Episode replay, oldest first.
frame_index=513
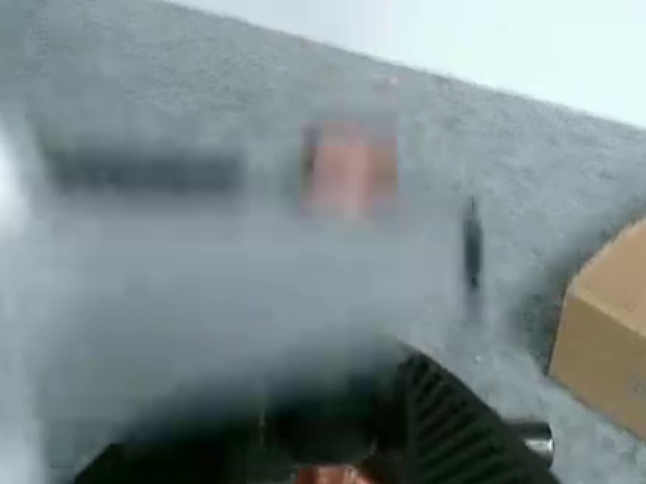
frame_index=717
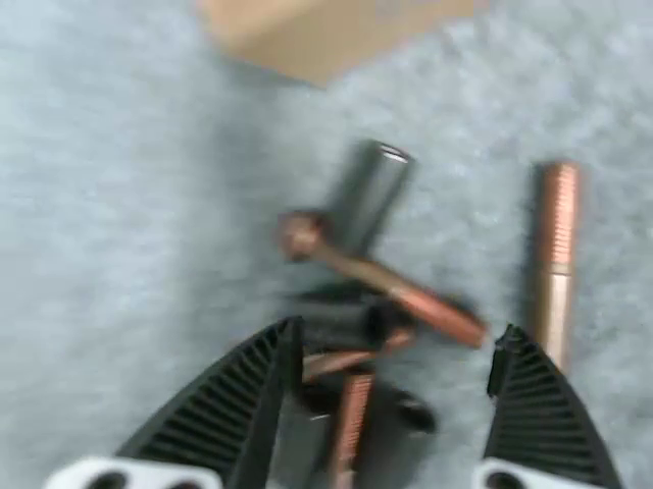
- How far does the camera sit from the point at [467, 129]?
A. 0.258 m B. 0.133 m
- B
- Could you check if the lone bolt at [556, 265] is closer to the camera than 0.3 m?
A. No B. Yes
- B
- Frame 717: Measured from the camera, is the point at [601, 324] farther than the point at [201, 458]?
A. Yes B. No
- A
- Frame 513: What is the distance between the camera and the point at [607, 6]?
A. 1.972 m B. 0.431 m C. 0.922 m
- B
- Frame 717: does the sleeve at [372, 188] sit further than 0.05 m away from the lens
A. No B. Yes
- B
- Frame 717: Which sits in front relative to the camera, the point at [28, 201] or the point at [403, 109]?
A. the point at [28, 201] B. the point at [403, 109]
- B
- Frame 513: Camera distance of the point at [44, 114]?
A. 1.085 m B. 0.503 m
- B
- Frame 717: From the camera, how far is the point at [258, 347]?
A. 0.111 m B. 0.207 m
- A
